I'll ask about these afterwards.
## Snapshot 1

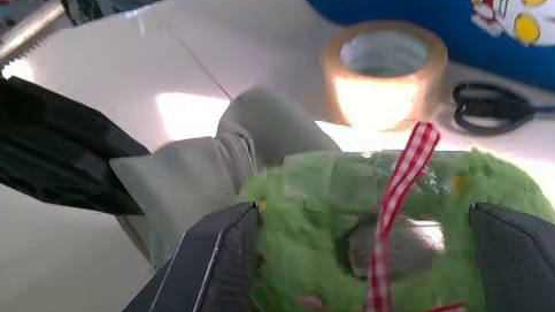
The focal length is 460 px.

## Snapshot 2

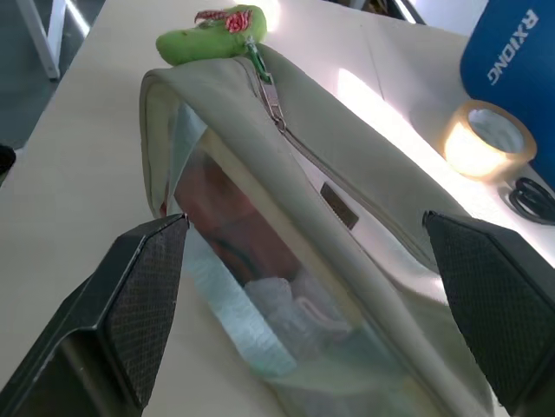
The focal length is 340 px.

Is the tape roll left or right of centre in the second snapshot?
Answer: right
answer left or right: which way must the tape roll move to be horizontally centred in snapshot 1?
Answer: left
